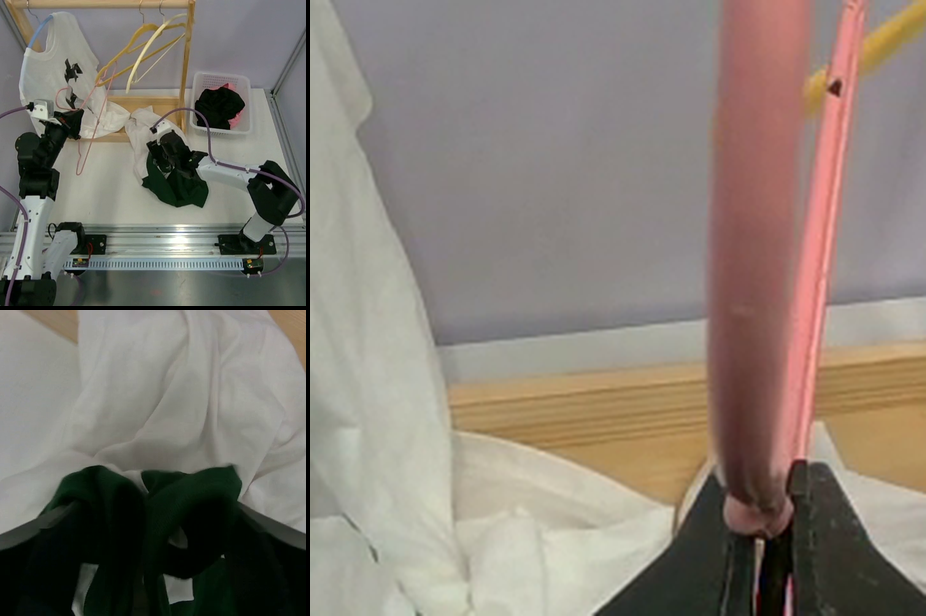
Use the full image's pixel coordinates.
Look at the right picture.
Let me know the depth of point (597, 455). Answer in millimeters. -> Close to 643 millimeters.
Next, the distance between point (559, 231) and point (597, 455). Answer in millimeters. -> That's roughly 149 millimeters.
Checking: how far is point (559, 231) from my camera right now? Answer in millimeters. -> It's about 694 millimeters away.
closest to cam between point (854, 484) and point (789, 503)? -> Point (789, 503) is closest.
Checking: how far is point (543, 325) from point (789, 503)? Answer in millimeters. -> It's about 625 millimeters.
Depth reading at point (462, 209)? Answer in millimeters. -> Point (462, 209) sits about 667 millimeters away.
